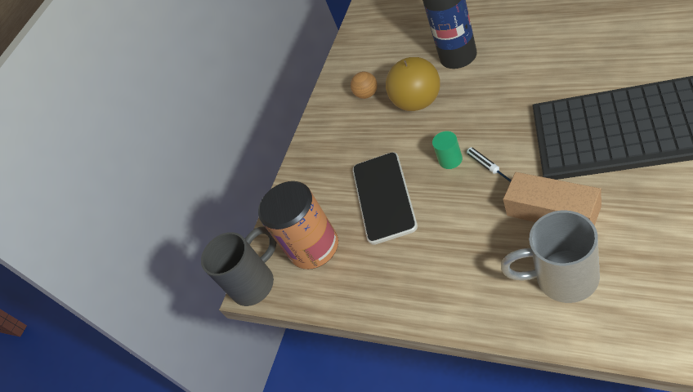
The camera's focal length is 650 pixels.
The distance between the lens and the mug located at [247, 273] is 32.8 inches.
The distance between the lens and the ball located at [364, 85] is 39.9 inches.
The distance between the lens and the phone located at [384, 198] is 35.5 inches.
